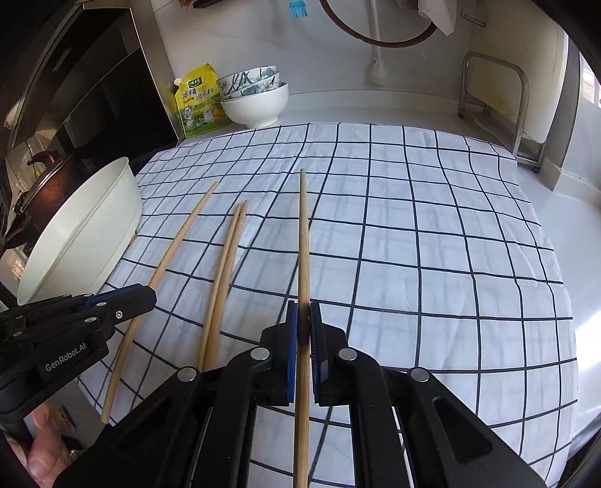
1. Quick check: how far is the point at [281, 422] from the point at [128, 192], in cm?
30.0 cm
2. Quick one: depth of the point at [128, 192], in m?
0.226 m
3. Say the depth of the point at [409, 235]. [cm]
18.0 cm
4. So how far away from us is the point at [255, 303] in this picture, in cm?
16.5 cm
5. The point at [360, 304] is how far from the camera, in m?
0.151 m
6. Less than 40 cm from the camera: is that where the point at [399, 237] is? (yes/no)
yes
